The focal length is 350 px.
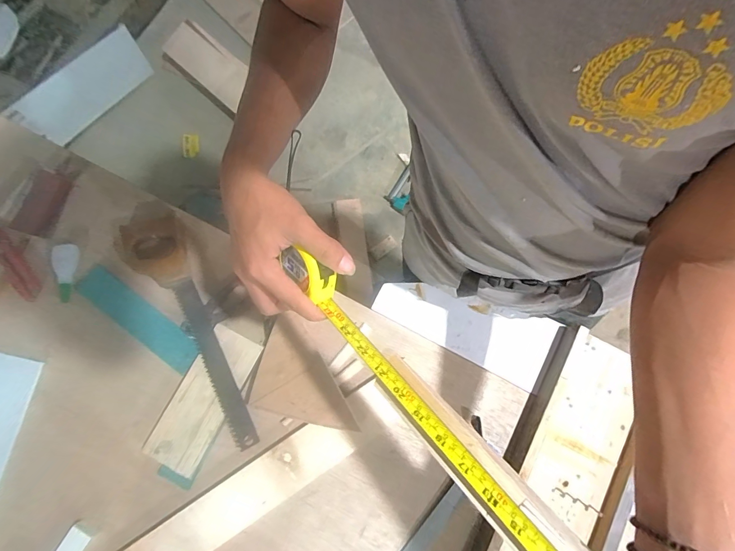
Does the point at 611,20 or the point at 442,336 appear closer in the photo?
the point at 611,20

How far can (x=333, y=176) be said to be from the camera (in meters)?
1.57

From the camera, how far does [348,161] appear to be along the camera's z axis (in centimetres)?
161.2

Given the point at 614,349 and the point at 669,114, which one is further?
the point at 614,349

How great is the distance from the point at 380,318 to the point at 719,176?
16.25 inches

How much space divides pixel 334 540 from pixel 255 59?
0.61 meters

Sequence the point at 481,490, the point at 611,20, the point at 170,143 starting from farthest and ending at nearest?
the point at 170,143
the point at 481,490
the point at 611,20

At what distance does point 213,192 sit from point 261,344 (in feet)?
4.30

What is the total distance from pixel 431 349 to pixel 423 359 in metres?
0.02

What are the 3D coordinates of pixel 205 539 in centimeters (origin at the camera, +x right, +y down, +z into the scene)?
(-22.3, 36.3, 48.8)

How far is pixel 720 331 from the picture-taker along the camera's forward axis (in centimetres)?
24.8

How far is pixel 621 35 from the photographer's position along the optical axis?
0.15m

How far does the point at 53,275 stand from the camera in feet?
1.85

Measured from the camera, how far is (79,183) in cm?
60.0

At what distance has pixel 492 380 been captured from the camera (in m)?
0.54

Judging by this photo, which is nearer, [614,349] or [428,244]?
[428,244]

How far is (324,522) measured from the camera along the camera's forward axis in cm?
50.6

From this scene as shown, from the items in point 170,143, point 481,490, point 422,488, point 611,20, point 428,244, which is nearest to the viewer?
point 611,20

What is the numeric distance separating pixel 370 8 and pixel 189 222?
472 mm

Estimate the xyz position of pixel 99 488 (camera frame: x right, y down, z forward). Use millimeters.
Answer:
(-391, 312, 518)

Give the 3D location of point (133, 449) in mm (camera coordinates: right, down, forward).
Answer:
(-347, 257, 525)

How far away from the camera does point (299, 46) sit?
1.201ft

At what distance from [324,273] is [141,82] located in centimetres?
190.2
